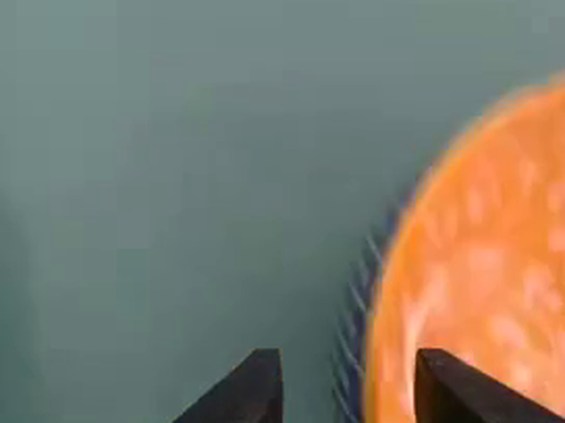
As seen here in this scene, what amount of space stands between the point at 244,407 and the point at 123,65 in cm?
14.1

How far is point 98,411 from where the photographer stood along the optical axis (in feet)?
0.571

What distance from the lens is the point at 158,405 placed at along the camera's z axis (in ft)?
0.585

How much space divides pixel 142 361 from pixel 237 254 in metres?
0.040

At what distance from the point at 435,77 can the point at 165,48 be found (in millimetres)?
90

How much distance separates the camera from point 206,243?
0.192 metres

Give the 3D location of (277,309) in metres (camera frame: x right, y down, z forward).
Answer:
(-0.002, 0.029, 0.194)

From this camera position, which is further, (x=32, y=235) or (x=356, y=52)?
(x=356, y=52)

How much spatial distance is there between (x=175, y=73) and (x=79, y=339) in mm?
82

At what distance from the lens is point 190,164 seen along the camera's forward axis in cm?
19.6

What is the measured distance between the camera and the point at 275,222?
0.200m

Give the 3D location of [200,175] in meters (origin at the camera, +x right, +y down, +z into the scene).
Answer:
(-0.024, -0.010, 0.197)

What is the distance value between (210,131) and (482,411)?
0.138 m

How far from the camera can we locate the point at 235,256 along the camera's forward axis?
0.635 feet

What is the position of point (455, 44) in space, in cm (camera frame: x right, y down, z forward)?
(6.0, -5.7, 23.5)

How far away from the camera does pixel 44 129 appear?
0.186m

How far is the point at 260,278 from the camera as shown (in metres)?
0.194

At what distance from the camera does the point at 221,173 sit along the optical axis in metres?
0.199

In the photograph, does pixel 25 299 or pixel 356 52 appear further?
pixel 356 52

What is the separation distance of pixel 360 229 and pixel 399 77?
0.055 m
